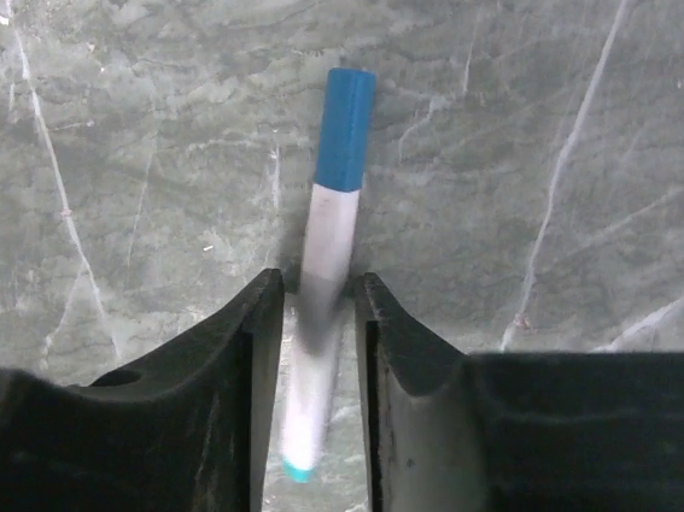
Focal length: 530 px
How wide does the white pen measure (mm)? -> Roughly 13 millimetres.
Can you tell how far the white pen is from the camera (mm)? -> Roughly 143 millimetres.
